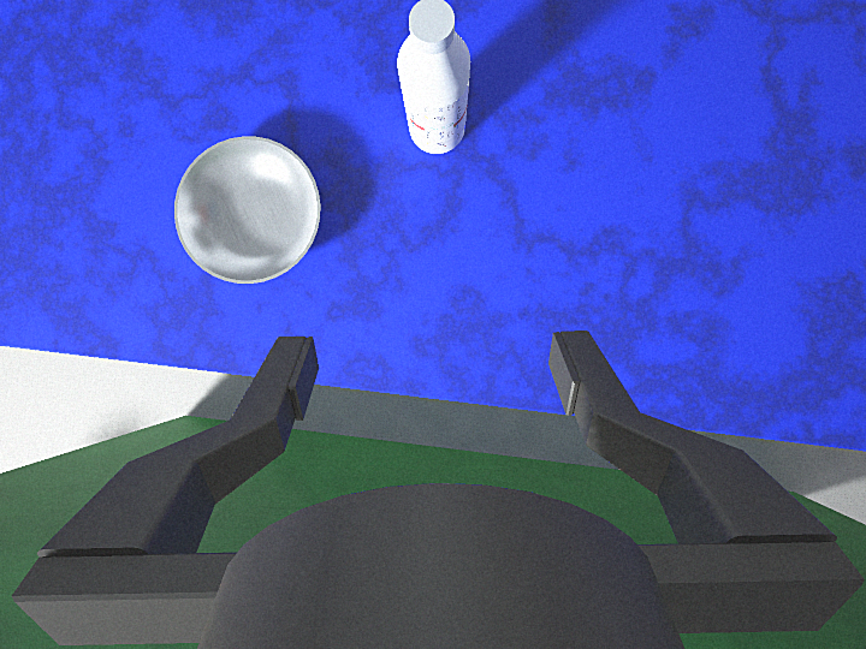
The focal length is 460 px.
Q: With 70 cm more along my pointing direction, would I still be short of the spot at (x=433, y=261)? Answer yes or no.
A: No
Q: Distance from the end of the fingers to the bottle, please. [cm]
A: 28.9 cm
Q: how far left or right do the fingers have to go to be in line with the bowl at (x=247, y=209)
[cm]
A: Left by 18.0 cm
